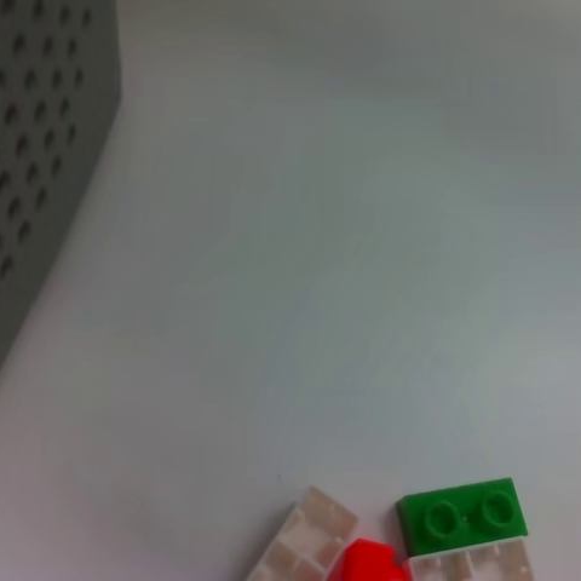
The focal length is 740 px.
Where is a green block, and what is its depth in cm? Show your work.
Pixel: (479, 513)
Edges: (402, 527), (518, 505)
Apparent span = sqrt((518 - 402)**2 + (527 - 505)**2) = 118 px
Physical span ~ 3.0 cm
Depth = focal length * physical span / apparent span = 740 * 3.0 / 118 = 18.8 cm
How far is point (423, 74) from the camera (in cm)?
26.8
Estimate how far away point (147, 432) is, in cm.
19.6
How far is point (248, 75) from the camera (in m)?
0.26
